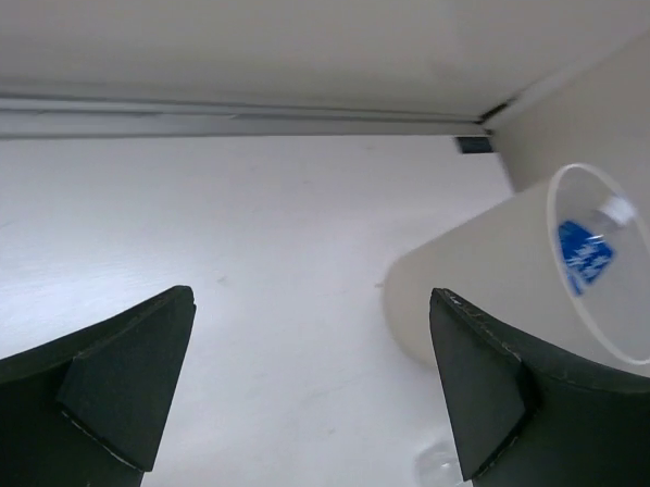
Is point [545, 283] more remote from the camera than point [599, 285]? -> no
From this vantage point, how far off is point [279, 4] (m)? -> approximately 0.404 metres
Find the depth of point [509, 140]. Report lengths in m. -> approximately 0.863 metres
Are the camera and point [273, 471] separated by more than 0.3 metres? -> yes
